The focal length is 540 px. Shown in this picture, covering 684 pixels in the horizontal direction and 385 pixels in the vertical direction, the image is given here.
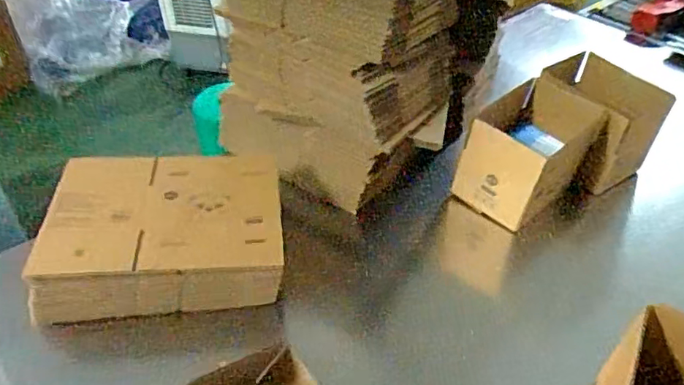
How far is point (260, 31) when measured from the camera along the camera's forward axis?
1193 mm

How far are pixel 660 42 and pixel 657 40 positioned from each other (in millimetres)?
15

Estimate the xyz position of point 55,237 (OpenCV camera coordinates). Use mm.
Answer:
(-481, 75, 914)

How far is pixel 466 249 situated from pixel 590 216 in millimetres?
342

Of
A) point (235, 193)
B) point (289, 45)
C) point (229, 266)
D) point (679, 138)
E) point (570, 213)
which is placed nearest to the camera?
point (229, 266)

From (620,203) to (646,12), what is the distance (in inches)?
51.07

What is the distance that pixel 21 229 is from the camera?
3.118ft

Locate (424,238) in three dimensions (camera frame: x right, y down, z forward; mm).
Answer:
(190, 107, 1255)

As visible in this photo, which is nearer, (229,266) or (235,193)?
(229,266)

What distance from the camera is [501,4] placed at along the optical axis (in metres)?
1.279

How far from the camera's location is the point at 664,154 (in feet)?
6.860

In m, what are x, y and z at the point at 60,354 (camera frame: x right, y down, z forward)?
(-0.451, 0.259, 0.872)

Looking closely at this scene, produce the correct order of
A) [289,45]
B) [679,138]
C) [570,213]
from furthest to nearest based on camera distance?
[679,138]
[570,213]
[289,45]

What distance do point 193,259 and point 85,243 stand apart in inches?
7.39

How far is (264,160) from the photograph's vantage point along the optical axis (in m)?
1.089

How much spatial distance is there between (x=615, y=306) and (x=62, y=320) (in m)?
1.021

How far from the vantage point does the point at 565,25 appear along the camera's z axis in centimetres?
220.6

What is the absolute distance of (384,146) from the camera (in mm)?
1125

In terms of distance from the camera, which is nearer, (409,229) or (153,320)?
(153,320)

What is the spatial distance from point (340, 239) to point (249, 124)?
33.7 centimetres

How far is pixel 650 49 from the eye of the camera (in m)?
2.089

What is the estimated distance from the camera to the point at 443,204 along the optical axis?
1.252 m

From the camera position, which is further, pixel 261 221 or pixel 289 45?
pixel 289 45
